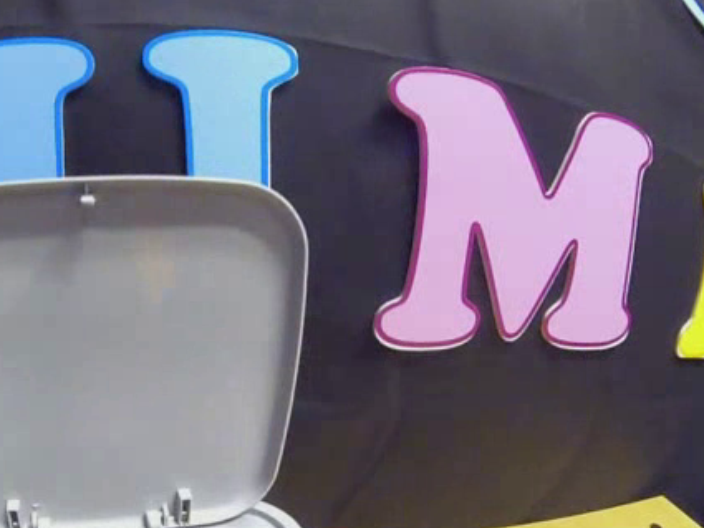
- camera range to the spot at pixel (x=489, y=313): 556 mm
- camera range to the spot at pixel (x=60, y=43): 364 mm
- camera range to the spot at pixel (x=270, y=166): 448 mm
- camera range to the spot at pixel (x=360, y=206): 484 mm
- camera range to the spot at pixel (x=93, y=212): 190 mm
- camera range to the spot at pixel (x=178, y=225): 209 mm
